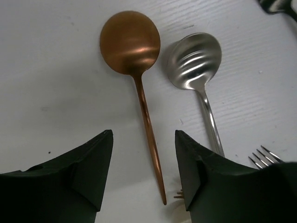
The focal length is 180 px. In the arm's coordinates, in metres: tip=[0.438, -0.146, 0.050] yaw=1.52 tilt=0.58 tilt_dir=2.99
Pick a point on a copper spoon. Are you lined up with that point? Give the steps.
Copper spoon: at (130, 41)
Going straight down, the gripper lands at: (141, 121)
Gap right in the picture ≈ -0.008 m
Gap up in the picture ≈ 0.072 m
Picture right, in the arm's axes = (cos(yaw), sin(yaw)) = (cos(1.52), sin(1.52)) = (0.051, 0.999)
Picture up, in the arm's axes = (-sin(yaw), cos(yaw)) = (-0.999, 0.051)
Move = gap right × picture right + gap up × picture up = -0.008 × (0.051, 0.999) + 0.072 × (-0.999, 0.051) = (-0.072, -0.004) m
Target = tip + move = (0.438, -0.146) + (-0.072, -0.004) = (0.366, -0.150) m
Length of the move = √((-0.072)² + (-0.004)²) = 0.072 m
Lined up (within 0.02 m)? 0.072 ≥ 0.02, so no
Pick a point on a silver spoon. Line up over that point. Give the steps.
Silver spoon: at (194, 59)
Going straight down, the gripper lands at: (141, 121)
Gap right in the picture ≈ 0.043 m
Gap up in the picture ≈ 0.057 m
Picture right, in the arm's axes = (cos(yaw), sin(yaw)) = (cos(1.52), sin(1.52)) = (0.051, 0.999)
Picture up, in the arm's axes = (-sin(yaw), cos(yaw)) = (-0.999, 0.051)
Move = gap right × picture right + gap up × picture up = 0.043 × (0.051, 0.999) + 0.057 × (-0.999, 0.051) = (-0.055, 0.046) m
Target = tip + move = (0.438, -0.146) + (-0.055, 0.046) = (0.383, -0.100) m
Length of the move = √((-0.055)² + 0.046²) = 0.072 m
Lined up before the move (within 0.02 m)? 0.072 ≥ 0.02, so no
